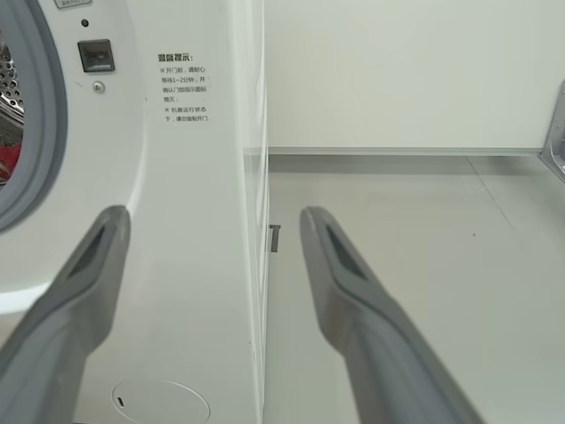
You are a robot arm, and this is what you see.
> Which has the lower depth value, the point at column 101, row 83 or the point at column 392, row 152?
The point at column 101, row 83
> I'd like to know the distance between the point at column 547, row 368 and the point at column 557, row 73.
515 mm
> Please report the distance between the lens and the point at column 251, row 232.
330 mm
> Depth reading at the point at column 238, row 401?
416 mm
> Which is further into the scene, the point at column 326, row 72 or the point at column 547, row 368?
The point at column 326, row 72
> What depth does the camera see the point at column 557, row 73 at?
830 mm
